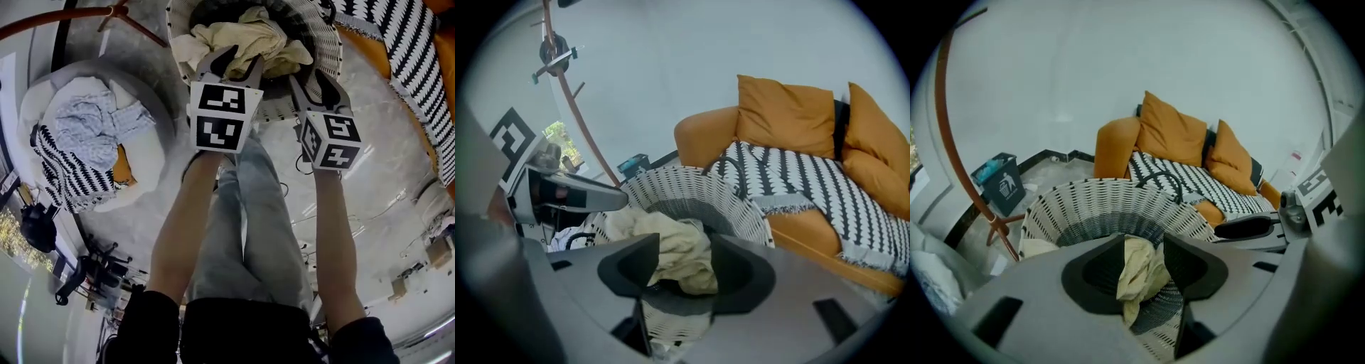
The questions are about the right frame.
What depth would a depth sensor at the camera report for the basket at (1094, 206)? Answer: 30.1 cm
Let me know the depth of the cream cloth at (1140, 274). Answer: 21.0 cm
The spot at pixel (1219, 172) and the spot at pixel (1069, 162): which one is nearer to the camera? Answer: the spot at pixel (1219, 172)
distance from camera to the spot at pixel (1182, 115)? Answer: 56.5 cm
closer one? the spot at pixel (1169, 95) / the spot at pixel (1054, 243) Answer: the spot at pixel (1054, 243)
